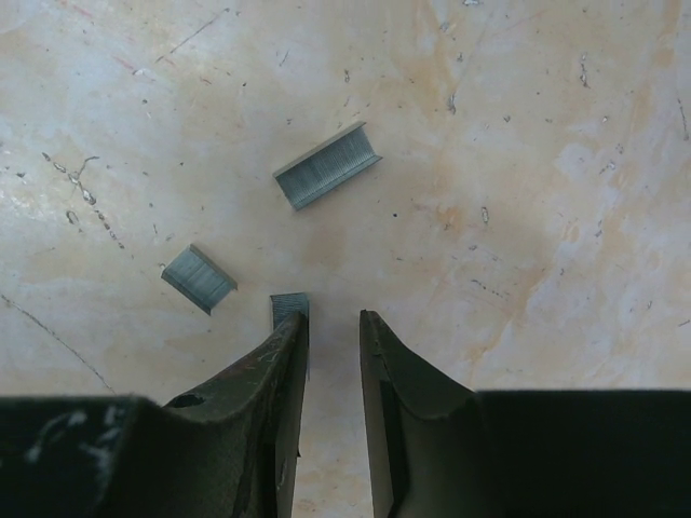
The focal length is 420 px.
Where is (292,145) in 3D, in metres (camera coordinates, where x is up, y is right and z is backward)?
(0.037, -0.017, -0.132)

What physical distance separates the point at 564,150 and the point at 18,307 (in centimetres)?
19.3

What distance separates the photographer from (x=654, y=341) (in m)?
0.210

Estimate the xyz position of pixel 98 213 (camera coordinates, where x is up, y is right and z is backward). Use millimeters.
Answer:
(14, -72, -123)

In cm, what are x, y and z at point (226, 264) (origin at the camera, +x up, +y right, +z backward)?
(-0.1, -3.9, -13.8)

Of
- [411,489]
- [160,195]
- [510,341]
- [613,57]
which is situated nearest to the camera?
[411,489]

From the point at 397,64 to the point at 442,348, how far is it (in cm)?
10.9

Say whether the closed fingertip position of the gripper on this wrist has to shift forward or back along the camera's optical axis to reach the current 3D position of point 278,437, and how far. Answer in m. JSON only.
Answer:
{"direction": "back", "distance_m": 0.069}

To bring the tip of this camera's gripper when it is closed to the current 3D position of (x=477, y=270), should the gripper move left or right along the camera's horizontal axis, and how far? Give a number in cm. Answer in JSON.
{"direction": "right", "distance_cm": 5.6}

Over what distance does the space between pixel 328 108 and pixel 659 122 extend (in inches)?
5.38

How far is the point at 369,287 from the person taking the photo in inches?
6.13

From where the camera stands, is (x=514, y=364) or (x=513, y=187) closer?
(x=513, y=187)

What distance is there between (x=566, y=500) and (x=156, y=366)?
14.0 centimetres

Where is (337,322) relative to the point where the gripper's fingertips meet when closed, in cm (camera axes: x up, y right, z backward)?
(-0.2, 0.1, -0.8)

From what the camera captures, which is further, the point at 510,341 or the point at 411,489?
the point at 510,341

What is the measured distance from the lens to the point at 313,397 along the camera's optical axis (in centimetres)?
16.4

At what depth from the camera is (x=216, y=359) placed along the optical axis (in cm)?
14.8

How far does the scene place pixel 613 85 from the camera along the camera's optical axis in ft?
0.515

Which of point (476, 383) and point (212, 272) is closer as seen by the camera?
point (212, 272)

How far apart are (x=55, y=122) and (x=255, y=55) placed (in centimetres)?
5.7

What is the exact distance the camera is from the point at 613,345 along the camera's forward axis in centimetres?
20.3

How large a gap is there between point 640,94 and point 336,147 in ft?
0.404

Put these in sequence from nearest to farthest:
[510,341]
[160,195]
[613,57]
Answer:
[160,195]
[613,57]
[510,341]

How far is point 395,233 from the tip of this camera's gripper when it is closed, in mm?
37

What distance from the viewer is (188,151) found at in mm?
124

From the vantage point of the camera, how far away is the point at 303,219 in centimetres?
14.1

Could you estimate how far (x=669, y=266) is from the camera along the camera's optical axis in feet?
0.643
